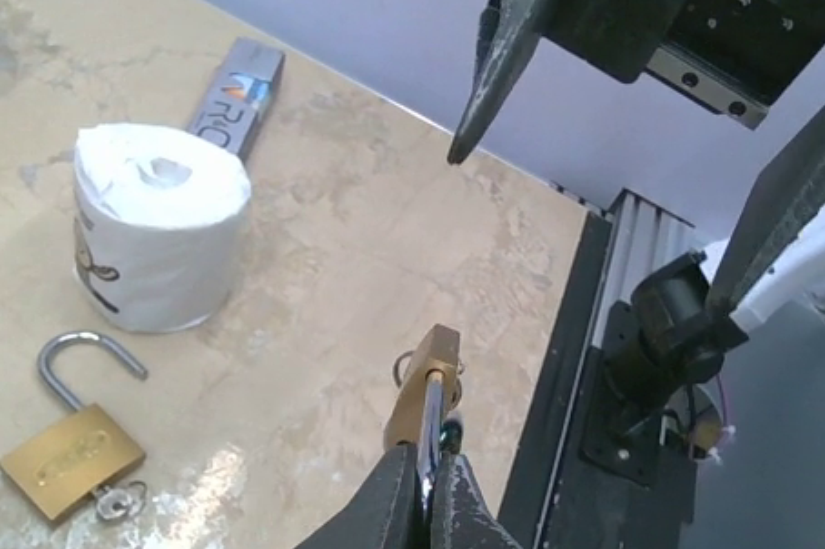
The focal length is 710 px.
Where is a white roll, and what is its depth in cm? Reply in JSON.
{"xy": [160, 197], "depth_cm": 45.2}
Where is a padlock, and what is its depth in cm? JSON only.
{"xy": [73, 460], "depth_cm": 43.5}
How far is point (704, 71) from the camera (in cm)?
24.4
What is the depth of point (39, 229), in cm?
53.5
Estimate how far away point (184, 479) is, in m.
0.47
